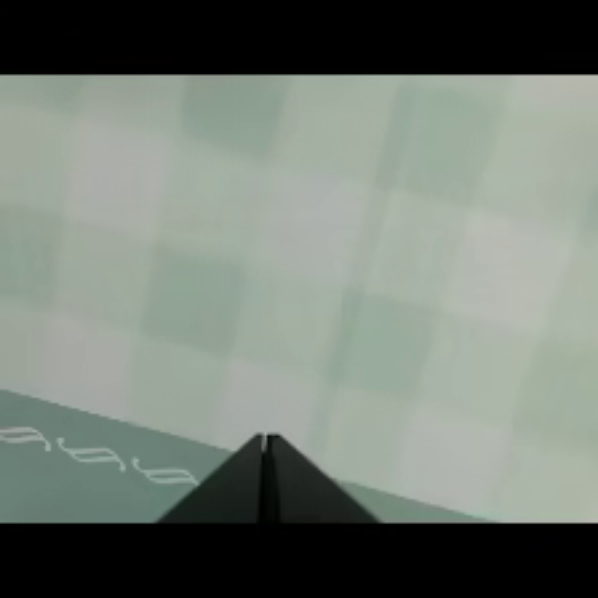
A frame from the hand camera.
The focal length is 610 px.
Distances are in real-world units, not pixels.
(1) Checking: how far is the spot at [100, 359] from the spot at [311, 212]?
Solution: 11.2 centimeters
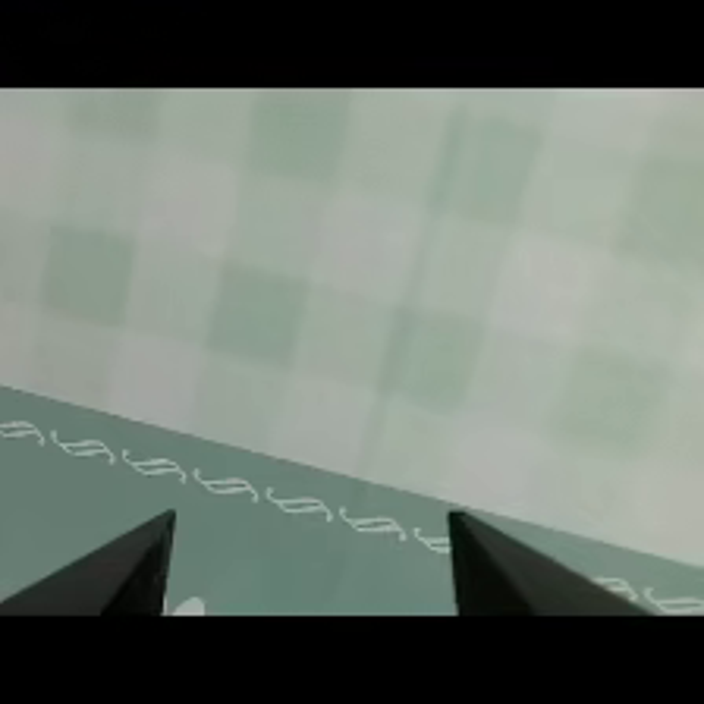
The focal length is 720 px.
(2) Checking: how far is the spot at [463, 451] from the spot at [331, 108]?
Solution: 15.6 centimeters
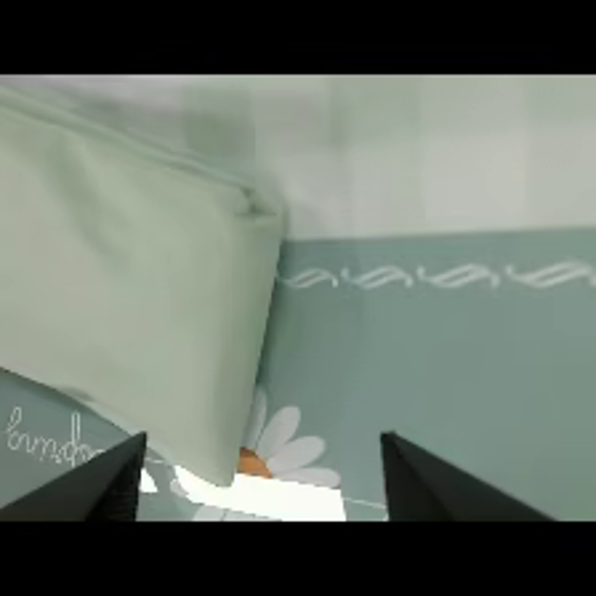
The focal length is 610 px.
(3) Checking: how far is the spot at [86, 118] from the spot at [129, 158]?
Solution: 4.0 centimeters
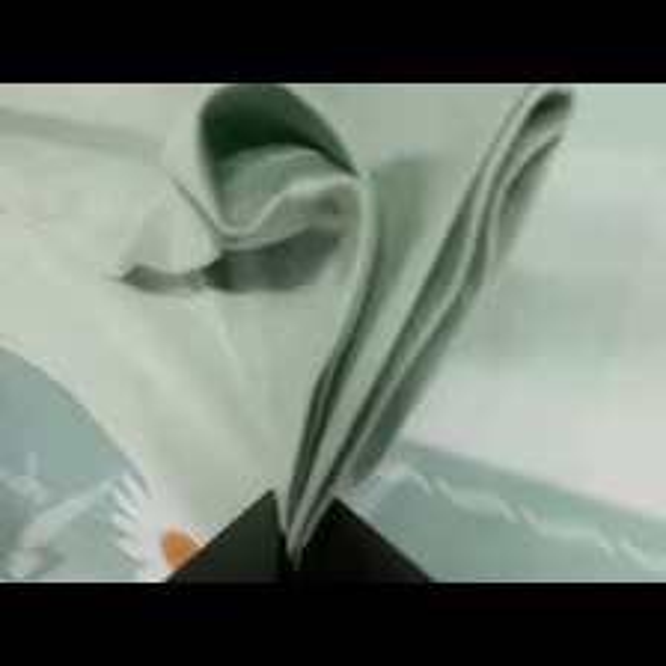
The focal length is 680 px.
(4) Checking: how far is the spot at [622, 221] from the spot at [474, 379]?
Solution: 7.5 centimeters
